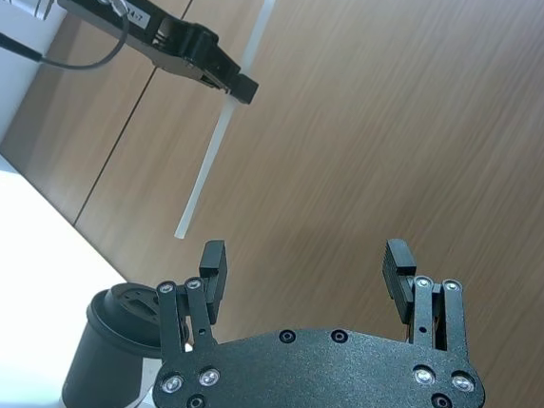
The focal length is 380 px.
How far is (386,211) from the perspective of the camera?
42.1 cm

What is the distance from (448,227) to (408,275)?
26.5 cm

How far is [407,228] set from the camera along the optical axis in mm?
407

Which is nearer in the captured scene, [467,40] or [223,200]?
[467,40]

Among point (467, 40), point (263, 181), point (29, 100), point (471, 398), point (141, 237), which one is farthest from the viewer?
point (29, 100)

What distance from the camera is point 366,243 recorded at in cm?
42.5

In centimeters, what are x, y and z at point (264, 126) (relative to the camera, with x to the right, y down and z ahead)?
(-1.0, -10.9, 52.6)

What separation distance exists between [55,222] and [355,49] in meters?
0.574

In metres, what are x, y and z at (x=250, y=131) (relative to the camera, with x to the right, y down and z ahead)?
(-0.030, -0.104, 0.536)

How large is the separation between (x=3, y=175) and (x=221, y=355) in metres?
0.810

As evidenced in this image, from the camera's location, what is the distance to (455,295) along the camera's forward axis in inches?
5.57

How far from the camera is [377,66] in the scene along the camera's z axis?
0.462 metres

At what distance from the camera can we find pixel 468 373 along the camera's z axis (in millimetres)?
103

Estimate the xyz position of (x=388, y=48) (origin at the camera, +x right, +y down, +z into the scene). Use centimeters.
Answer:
(14.6, -19.4, 46.0)

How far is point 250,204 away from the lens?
0.511 metres

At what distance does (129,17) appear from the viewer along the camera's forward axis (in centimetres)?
23.5

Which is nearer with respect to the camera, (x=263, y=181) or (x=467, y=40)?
(x=467, y=40)

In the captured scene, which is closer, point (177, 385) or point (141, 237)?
point (177, 385)

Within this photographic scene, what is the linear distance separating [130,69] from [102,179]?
8.51 inches

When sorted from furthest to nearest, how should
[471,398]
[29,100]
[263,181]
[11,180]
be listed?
[29,100] → [11,180] → [263,181] → [471,398]

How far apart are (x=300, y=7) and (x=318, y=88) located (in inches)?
5.64

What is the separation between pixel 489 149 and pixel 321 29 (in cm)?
27.6

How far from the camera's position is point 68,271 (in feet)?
1.735
